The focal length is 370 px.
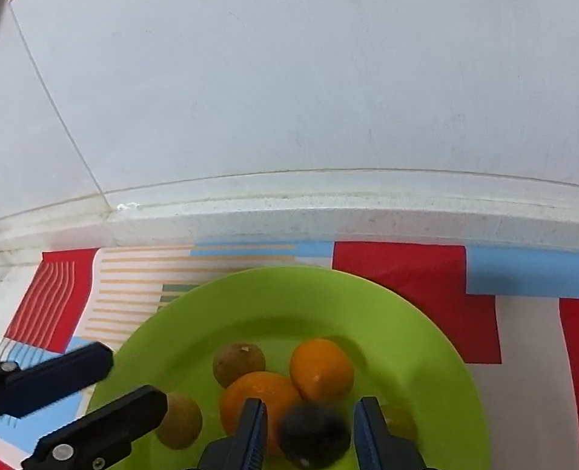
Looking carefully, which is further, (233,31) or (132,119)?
(132,119)

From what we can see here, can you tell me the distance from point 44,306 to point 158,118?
0.197 metres

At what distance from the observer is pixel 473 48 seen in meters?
0.155

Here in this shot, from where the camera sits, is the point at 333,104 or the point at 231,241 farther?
the point at 231,241

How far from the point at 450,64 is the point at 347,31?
5.4 centimetres

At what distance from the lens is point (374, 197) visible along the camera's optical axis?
9.01 inches

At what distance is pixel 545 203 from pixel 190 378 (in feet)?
0.806

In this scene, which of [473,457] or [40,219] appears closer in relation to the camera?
[473,457]

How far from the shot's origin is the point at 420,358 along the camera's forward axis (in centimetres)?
17.2

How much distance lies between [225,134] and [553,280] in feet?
0.750

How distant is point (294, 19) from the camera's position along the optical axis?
0.550ft

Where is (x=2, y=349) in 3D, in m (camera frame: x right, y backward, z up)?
(-0.258, -0.247, -0.085)

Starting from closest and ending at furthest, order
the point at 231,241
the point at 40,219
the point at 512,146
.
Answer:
the point at 512,146, the point at 231,241, the point at 40,219

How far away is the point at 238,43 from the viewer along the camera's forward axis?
18.2 cm

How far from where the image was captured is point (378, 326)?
0.633 feet

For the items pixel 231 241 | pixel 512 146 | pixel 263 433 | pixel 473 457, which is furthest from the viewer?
pixel 231 241

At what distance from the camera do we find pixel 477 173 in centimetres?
20.6

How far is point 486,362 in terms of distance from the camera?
178 millimetres

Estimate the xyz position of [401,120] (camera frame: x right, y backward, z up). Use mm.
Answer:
(61, -197, 66)

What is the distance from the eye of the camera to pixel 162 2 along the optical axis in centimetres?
16.8

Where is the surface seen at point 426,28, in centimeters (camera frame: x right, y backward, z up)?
(6.4, -15.6, 10.6)

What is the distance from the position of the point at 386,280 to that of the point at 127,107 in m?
0.201

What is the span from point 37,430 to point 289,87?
11.11 inches
